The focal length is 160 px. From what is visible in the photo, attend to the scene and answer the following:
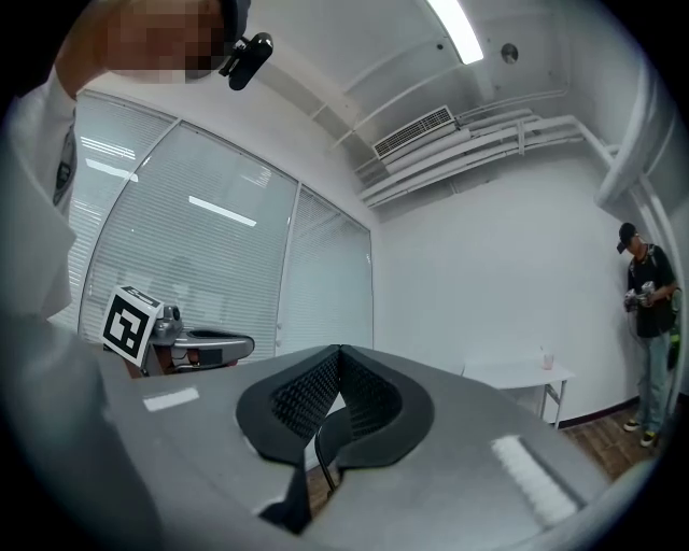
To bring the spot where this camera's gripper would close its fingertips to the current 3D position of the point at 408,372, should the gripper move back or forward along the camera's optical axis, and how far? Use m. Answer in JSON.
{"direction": "back", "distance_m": 0.038}

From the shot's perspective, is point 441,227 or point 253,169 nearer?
point 253,169

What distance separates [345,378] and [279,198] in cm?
116.0

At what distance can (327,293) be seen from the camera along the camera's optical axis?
1.204m

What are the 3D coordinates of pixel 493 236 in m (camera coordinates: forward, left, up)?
(1.164, -1.364, 0.306)

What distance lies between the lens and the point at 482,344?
1.068 m

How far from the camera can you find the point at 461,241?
4.525ft

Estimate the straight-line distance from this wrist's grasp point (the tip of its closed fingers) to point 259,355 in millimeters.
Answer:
863

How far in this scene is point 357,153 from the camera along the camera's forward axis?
186.2 centimetres

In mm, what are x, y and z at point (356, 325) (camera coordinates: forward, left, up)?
(1378, -101, -495)

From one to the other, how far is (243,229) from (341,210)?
3.127ft

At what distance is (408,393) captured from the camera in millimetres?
54

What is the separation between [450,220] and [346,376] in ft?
6.148

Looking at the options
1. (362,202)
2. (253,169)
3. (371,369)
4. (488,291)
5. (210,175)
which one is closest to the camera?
(371,369)

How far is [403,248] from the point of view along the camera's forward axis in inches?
71.40

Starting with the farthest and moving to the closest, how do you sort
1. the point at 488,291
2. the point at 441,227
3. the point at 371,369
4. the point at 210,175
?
the point at 441,227 → the point at 488,291 → the point at 210,175 → the point at 371,369

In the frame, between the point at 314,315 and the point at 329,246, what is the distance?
0.566 meters

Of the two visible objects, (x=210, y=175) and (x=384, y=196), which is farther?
(x=384, y=196)

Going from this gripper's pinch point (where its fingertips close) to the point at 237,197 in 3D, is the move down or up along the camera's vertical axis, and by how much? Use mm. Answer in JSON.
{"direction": "up", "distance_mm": 471}

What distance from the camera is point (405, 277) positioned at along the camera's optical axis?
172.2 centimetres

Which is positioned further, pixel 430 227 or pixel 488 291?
pixel 430 227

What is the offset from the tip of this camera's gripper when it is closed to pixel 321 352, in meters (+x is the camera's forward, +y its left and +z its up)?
(-0.011, 0.008, 0.000)

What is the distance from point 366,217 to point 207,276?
1.660 meters

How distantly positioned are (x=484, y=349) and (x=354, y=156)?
2597 mm

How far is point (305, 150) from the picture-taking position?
4.275ft

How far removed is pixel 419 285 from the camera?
159.6cm

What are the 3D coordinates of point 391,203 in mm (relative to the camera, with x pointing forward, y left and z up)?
(2077, -626, 897)
